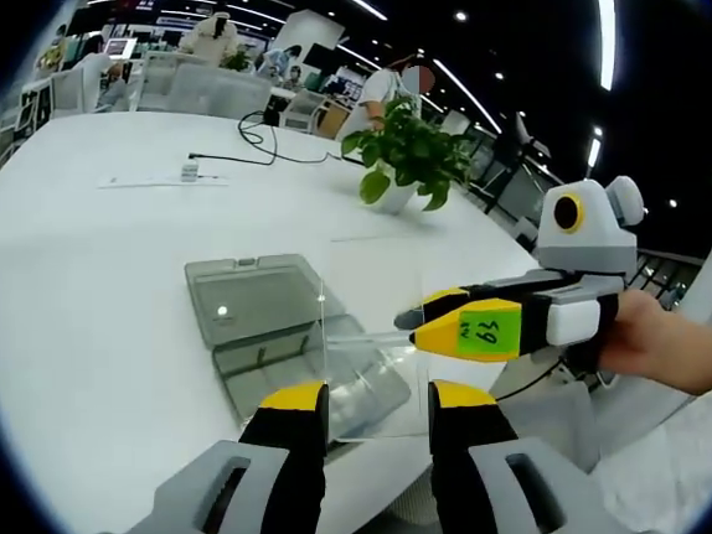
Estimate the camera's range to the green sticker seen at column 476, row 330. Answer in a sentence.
From the lens, the green sticker seen at column 476, row 330 is about 10.3 centimeters away.

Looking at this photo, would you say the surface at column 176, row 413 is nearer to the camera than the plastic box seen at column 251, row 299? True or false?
true

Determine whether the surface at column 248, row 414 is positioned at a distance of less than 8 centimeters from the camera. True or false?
false

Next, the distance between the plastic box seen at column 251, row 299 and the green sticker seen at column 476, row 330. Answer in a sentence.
Between the plastic box seen at column 251, row 299 and the green sticker seen at column 476, row 330, the distance is 24.1 centimeters.

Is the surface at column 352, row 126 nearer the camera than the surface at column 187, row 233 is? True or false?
false

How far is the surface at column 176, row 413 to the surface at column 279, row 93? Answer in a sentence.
The 3D distance between the surface at column 176, row 413 and the surface at column 279, row 93 comes to 331.9 centimeters.

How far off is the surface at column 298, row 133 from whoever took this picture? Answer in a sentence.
The camera is separated from the surface at column 298, row 133 by 107.5 centimeters.

